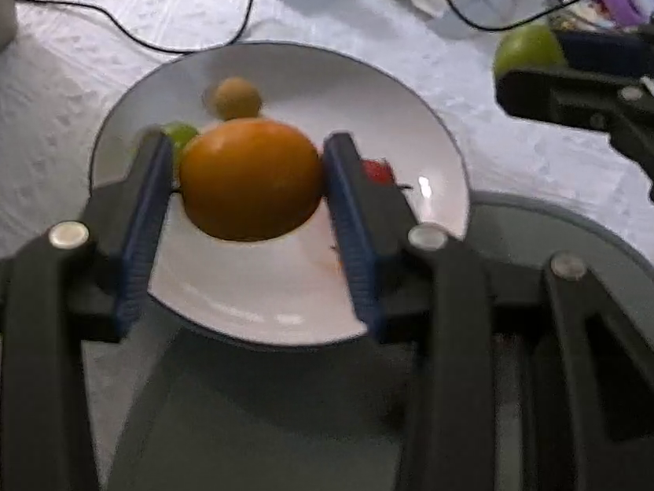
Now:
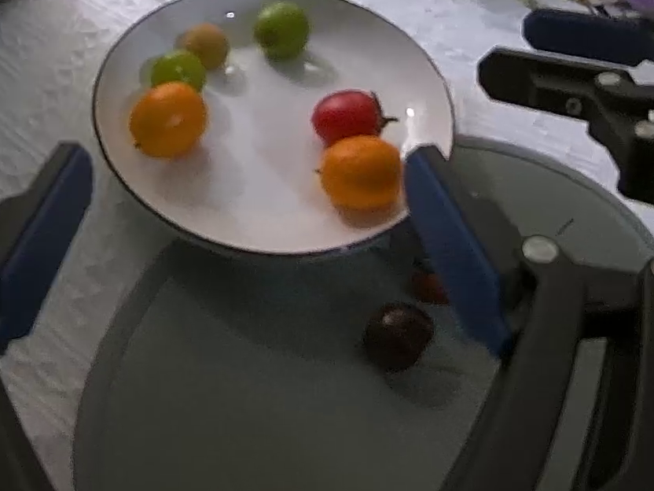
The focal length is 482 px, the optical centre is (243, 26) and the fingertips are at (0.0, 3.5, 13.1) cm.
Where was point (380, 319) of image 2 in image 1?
[401, 389]
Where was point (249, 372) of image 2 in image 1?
[273, 455]
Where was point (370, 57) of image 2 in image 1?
[375, 118]
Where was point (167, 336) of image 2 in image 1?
[186, 427]
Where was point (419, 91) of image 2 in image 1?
[429, 153]
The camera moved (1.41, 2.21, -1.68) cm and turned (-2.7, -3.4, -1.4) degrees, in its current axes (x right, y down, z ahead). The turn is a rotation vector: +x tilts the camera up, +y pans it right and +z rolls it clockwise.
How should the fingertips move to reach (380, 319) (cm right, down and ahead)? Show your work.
Match in image 1: (401, 389)
Lens distortion: too large to triangulate
Depth ~ 15.4 cm
Right of the camera ~ 5.2 cm
Down from the camera ~ 11.2 cm
Offset = (right, down, depth) - fingertips = (5.2, 11.2, 15.4) - (0.0, 3.5, 13.1) = (5.2, 7.7, 2.3) cm
Is that point where the fingertips would close? no
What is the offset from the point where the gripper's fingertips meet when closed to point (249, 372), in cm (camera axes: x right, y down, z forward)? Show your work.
Match in image 1: (273, 455)
Lens distortion: too large to triangulate
Depth ~ 15.2 cm
Right of the camera ~ 0.2 cm
Down from the camera ~ 13.4 cm
Offset = (right, down, depth) - fingertips = (0.2, 13.4, 15.2) - (0.0, 3.5, 13.1) = (0.2, 9.9, 2.1) cm
Is that point where the fingertips would close? no
